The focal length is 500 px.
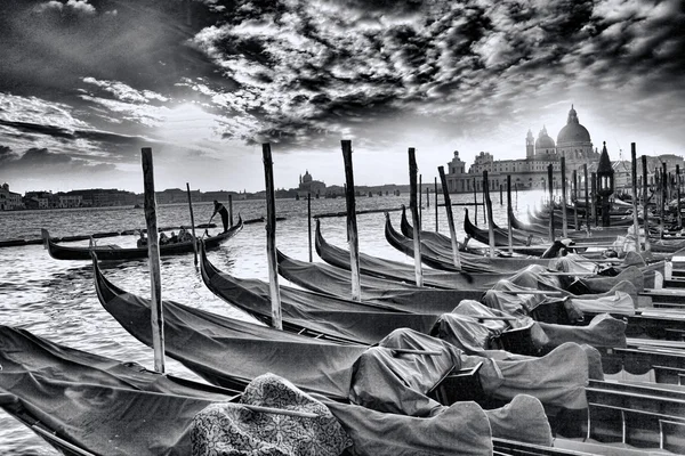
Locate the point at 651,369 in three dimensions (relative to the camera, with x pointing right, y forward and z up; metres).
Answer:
(2.85, 4.64, -1.31)

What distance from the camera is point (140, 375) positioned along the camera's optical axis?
4.52 metres

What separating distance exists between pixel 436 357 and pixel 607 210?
62.9 feet

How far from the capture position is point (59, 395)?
4070 millimetres

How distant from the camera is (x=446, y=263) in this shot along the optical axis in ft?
38.6

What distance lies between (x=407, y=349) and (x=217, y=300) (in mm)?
9302

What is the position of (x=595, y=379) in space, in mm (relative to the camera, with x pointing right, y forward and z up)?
(2038, 4047, -1219)

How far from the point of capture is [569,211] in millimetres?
26078

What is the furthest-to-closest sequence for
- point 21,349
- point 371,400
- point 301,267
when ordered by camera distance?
point 301,267 → point 21,349 → point 371,400

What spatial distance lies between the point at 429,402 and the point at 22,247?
102ft

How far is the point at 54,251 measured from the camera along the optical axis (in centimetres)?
1816

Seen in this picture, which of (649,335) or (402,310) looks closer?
(649,335)

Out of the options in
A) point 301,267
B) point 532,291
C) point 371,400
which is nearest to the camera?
point 371,400

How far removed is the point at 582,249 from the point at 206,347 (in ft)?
37.2

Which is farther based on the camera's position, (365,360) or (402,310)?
(402,310)

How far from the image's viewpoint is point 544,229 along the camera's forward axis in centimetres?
1970

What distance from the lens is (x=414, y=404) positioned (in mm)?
3350

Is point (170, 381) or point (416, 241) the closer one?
point (170, 381)

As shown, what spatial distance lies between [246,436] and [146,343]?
362cm

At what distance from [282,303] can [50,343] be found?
2.94m

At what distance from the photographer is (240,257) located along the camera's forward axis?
77.2 feet

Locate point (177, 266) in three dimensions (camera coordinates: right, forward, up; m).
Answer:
(-6.33, 19.25, -1.47)

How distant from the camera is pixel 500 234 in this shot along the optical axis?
17531 millimetres
